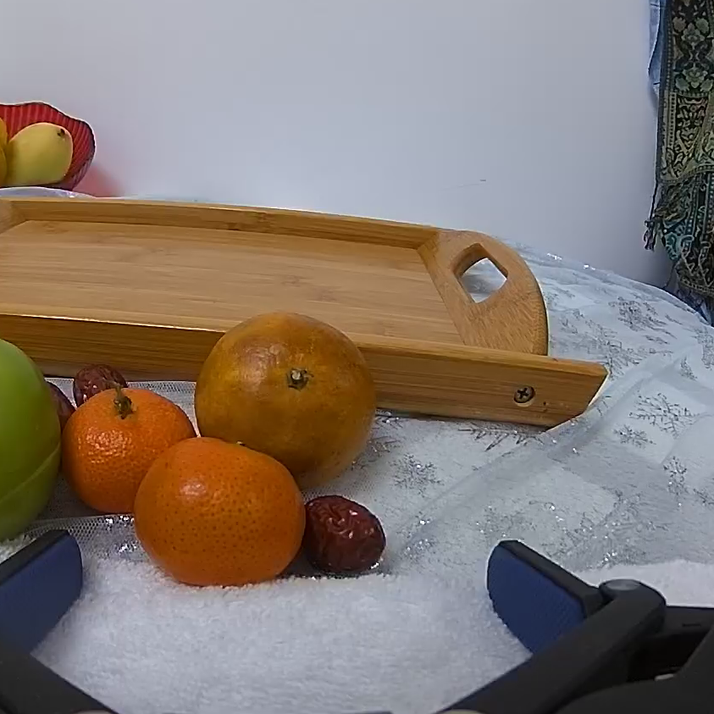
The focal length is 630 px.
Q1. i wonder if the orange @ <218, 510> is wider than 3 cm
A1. Yes.

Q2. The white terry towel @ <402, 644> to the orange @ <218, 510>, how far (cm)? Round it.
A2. 5

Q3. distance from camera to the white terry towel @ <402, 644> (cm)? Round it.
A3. 13

